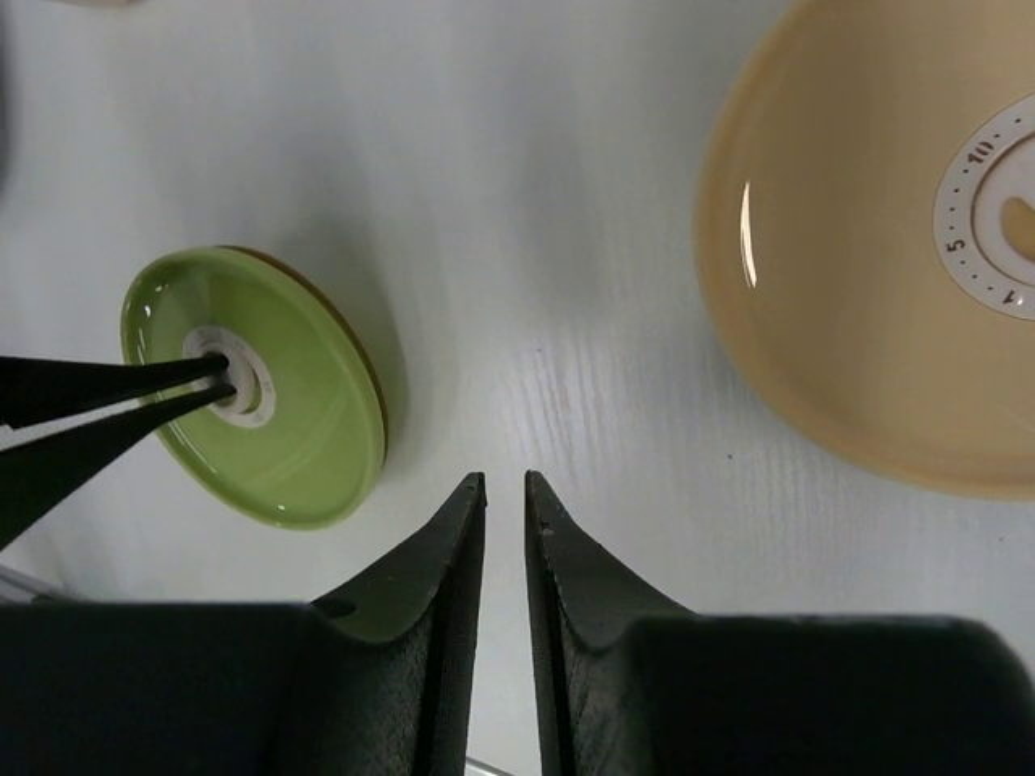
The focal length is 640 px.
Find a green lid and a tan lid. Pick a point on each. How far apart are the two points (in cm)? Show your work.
Green lid: pixel (288, 451), depth ≈ 24.5 cm
Tan lid: pixel (893, 362), depth ≈ 13.7 cm
Gap in the image plane ≈ 17.3 cm
Depth gap = 24.5 − 13.7 = 10.8 cm
Straight-line distance = √(gap in the image plane² + depth gap²) = √(17.3² + 10.8²) = 20.4 cm
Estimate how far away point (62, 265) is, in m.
0.36
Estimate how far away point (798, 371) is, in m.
0.15
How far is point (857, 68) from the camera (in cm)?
12.5
